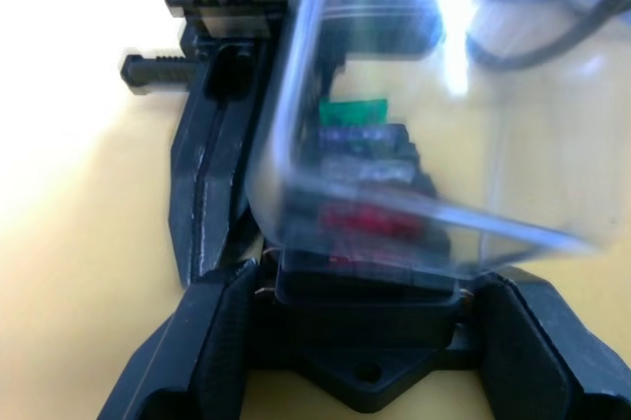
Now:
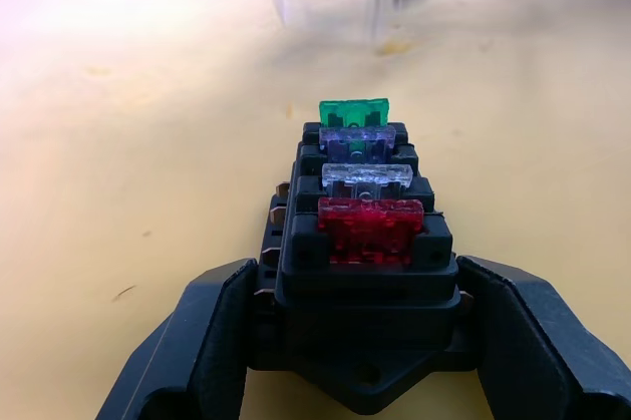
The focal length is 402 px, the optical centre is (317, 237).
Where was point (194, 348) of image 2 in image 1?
on the gripper
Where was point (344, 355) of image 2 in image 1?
on the gripper
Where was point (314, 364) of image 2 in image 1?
on the gripper
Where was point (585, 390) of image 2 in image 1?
on the gripper
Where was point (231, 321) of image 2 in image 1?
on the gripper
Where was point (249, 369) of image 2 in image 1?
on the gripper
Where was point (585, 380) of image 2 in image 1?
on the gripper
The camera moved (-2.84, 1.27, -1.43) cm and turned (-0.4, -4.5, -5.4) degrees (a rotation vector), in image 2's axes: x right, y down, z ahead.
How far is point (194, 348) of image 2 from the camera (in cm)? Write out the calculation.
Match in image 1: it moves with the camera, so can't triangulate
Depth by eye ≈ 6.1 cm
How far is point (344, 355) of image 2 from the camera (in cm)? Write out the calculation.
Match in image 1: it moves with the camera, so can't triangulate
Depth by eye ≈ 7.9 cm
